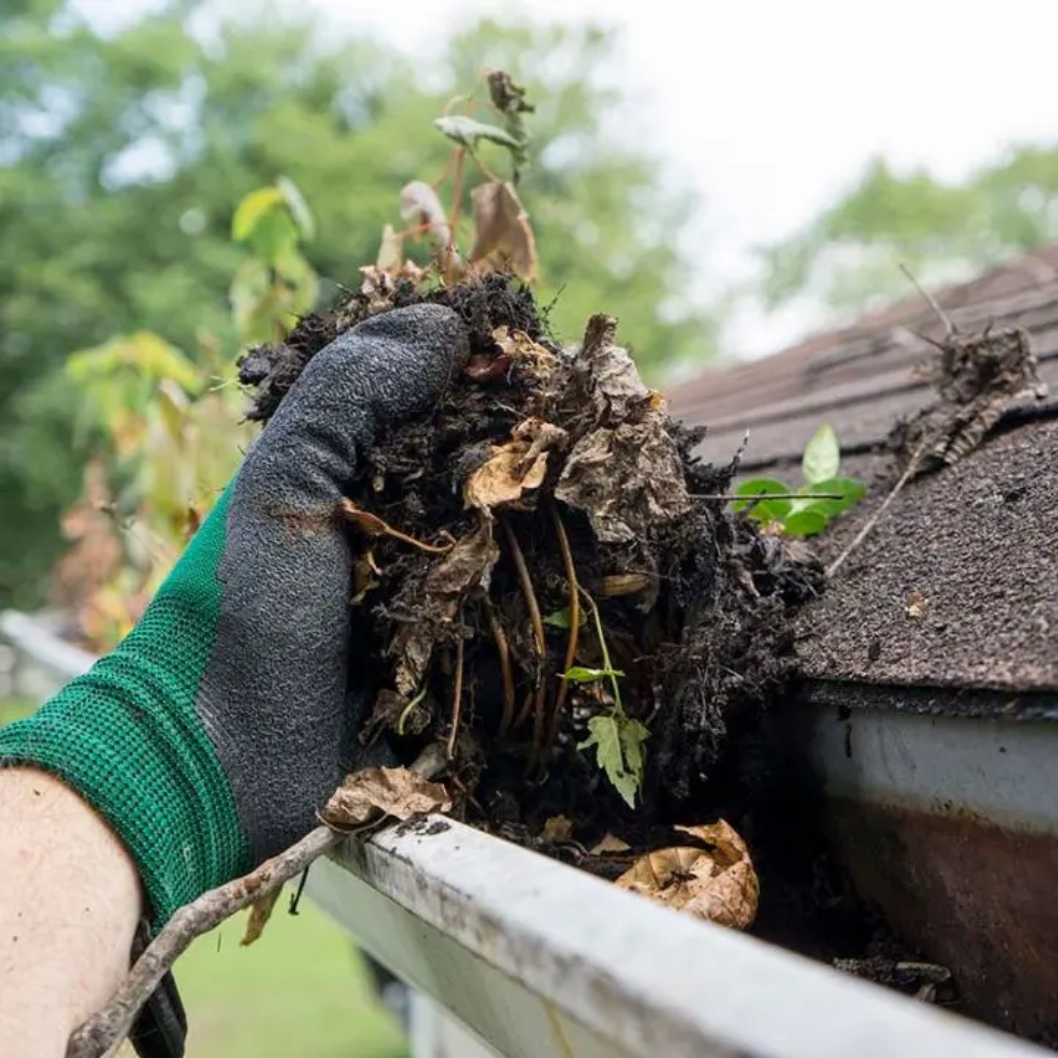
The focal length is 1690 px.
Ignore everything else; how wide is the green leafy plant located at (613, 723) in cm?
It measures about 1.9 centimetres.
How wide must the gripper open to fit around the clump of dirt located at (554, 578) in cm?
Approximately 13.0 centimetres.
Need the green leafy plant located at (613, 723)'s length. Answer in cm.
It's 6.6 centimetres long.
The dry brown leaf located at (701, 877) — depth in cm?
I'd estimate 47.3 centimetres.
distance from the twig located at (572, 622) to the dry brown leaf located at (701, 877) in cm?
The distance is about 8.5 centimetres.
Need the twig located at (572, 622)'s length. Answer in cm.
I'd put the twig located at (572, 622) at 6.9 centimetres.
